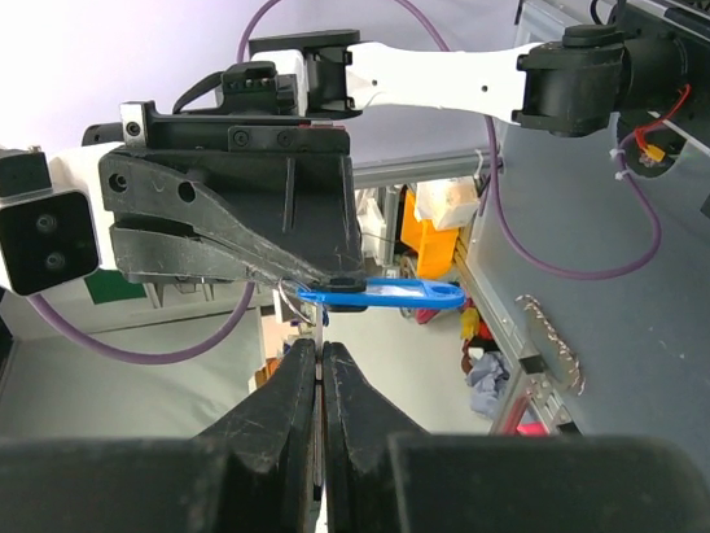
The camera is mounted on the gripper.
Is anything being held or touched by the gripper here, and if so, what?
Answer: A blue key tag on a metal ring
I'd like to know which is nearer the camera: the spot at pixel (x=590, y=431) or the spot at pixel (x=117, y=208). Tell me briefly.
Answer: The spot at pixel (x=117, y=208) sits closer.
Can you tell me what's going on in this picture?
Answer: Two black robot grippers meet above a cluttered workspace, with a blue key tag and its metal ring between them and a purple cable looping around a black-and-white robot arm.
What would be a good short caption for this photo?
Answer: Two robot grippers with a blue key tag
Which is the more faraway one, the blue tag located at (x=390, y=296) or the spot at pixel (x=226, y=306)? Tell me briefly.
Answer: The spot at pixel (x=226, y=306) is the farther one.
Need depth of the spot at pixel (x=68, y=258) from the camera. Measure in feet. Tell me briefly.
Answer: 0.7ft from the camera.
